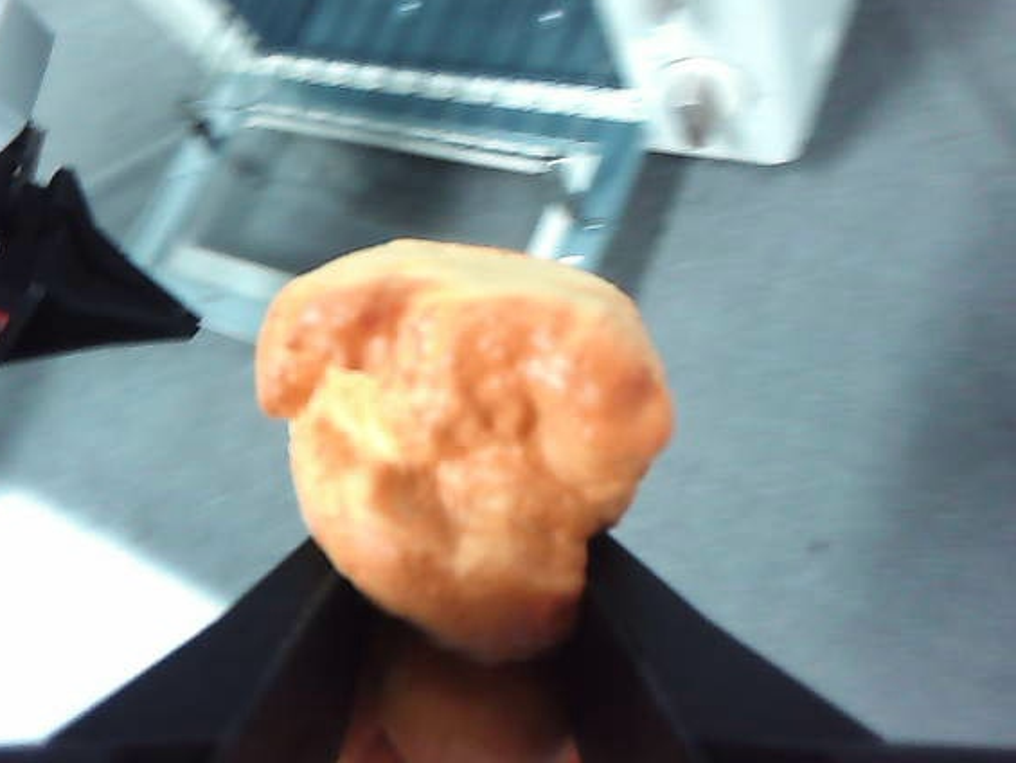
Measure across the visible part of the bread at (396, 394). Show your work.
Real size ≈ 4.6 cm
Opposite edges: (264, 323), (620, 515)
Apparent size = √((620 - 264)² + (515 - 323)²) = 404 px
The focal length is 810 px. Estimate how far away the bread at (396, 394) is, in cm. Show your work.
Distance from the camera = focal length · real size / apparent size = 810 · 4.6 / 404 = 9.2 cm
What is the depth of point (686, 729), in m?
0.07
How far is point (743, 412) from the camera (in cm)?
35.7
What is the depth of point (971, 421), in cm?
32.1
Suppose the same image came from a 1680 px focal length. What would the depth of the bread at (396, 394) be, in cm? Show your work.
Distance from the camera = focal length · real size / apparent size = 1680 · 4.6 / 404 = 19.1 cm
